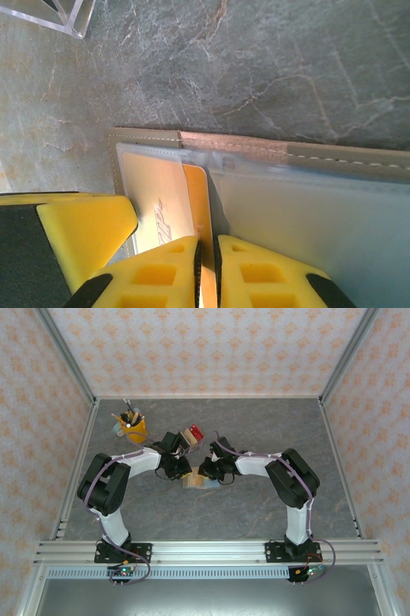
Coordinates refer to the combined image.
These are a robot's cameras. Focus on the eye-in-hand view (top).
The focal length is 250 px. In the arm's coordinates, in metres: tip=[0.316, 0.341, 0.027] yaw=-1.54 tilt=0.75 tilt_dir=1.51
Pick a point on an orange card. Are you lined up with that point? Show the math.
Orange card: at (197, 205)
Spot straight below the gripper: (208, 246)
Offset right in the picture ≈ -0.006 m
Offset up in the picture ≈ 0.014 m
Picture right, in the arm's axes = (cos(yaw), sin(yaw)) = (cos(-1.54), sin(-1.54)) = (0.031, -1.000)
Picture up, in the arm's axes = (-sin(yaw), cos(yaw)) = (1.000, 0.031)
Move = offset right × picture right + offset up × picture up = -0.006 × (0.031, -1.000) + 0.014 × (1.000, 0.031) = (0.014, 0.006) m
Goal = tip + move = (0.316, 0.341) + (0.014, 0.006) = (0.330, 0.347) m
Length of the move = √(0.014² + 0.006²) = 0.015 m
Lined up (within 0.02 m)? 0.015 < 0.02, so yes
